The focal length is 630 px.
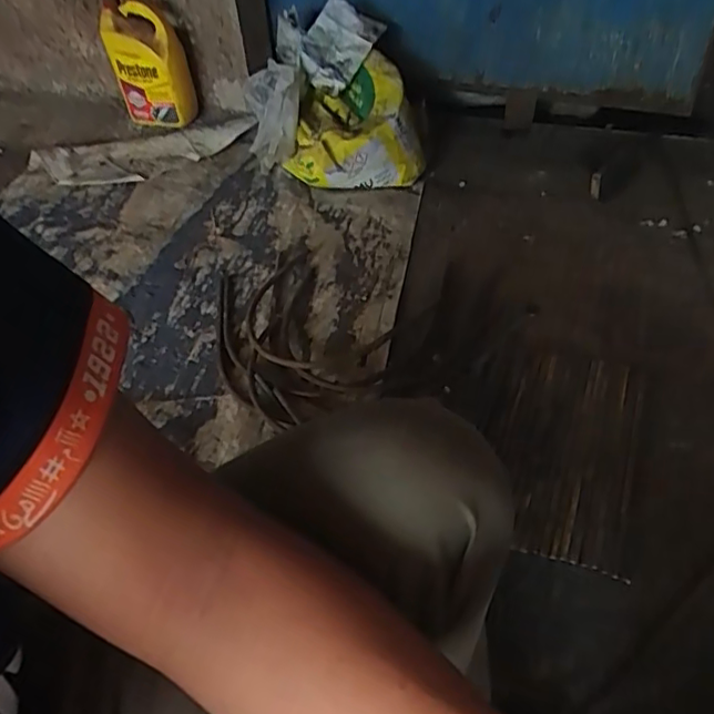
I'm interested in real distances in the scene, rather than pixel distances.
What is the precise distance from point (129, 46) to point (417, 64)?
2.450 ft

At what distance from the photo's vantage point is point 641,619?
707 millimetres

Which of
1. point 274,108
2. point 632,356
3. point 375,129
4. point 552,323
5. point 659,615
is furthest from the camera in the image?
point 274,108

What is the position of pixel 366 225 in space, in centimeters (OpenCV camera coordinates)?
(2.0, -27.8, 134.1)

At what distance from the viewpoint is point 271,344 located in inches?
44.24

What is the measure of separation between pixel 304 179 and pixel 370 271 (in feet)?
1.291

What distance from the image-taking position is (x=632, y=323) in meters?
1.019

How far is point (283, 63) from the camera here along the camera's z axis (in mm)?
1586

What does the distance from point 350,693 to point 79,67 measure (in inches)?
85.67

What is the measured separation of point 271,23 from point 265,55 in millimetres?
77

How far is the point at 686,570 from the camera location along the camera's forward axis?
74.4cm

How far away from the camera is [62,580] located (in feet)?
0.835

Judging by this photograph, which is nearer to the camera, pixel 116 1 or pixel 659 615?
pixel 659 615

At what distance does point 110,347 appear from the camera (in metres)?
0.276

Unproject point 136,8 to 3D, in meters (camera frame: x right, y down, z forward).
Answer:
(-0.562, -0.891, 1.621)

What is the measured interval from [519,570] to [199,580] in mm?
590

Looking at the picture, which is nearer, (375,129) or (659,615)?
(659,615)

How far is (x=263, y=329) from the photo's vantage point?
1.169 meters

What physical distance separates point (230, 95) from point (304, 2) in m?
0.329

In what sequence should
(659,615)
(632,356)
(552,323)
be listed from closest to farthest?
1. (659,615)
2. (632,356)
3. (552,323)

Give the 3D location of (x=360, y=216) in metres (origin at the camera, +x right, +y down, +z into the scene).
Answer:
(0.008, -0.306, 1.384)

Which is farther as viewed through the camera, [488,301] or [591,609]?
[488,301]

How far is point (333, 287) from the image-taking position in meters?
1.196
